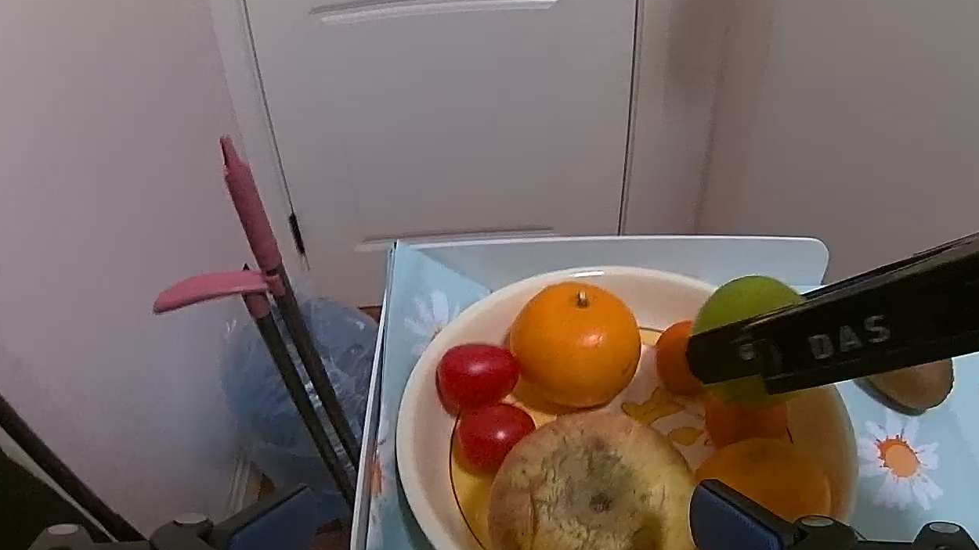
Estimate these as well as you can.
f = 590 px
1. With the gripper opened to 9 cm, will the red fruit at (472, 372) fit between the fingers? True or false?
true
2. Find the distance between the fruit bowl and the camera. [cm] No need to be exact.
23
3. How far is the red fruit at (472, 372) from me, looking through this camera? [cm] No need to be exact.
25
